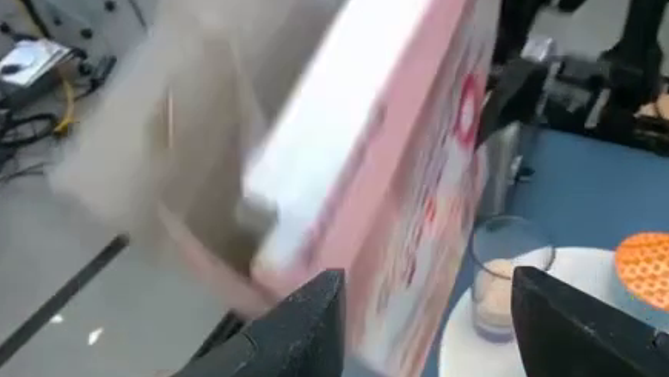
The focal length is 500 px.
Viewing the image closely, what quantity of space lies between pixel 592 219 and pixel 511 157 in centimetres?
20.1

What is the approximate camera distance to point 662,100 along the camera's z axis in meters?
0.880

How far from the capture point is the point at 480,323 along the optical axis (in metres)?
0.563

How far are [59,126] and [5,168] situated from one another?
0.310 metres

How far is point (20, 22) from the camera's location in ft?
10.216

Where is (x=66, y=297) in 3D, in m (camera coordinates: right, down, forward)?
(-0.946, 0.390, 1.835)

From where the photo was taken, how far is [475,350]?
57.9 centimetres

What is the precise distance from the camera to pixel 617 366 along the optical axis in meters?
0.062

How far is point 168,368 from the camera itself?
157.6 centimetres

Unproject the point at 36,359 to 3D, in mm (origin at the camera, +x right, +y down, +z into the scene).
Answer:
(-961, 554, 1669)

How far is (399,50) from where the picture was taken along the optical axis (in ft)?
0.509

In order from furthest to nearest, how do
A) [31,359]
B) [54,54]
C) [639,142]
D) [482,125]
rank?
[54,54]
[31,359]
[639,142]
[482,125]

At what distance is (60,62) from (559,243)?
2839mm

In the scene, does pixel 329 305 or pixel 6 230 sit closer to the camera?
pixel 329 305

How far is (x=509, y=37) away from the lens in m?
0.366

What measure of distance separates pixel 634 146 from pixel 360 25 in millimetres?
815

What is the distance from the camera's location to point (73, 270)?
192.1 cm

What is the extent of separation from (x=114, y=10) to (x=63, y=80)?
93.3 centimetres

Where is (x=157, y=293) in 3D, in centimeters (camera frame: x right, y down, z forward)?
(-61.8, 36.9, 179.6)

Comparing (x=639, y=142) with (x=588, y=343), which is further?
(x=639, y=142)

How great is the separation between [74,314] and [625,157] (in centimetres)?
176.0

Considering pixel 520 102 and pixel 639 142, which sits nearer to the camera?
pixel 520 102

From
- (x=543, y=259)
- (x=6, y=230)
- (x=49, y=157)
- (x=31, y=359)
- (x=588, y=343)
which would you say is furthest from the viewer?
(x=49, y=157)
